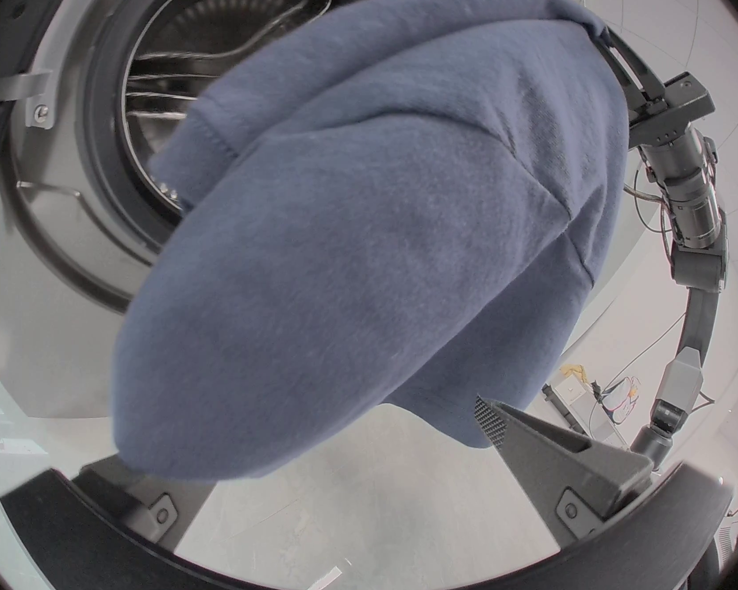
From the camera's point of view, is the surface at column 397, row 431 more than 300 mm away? yes
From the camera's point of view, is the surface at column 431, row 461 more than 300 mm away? yes
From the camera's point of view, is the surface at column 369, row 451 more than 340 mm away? yes
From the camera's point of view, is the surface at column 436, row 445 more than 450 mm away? yes
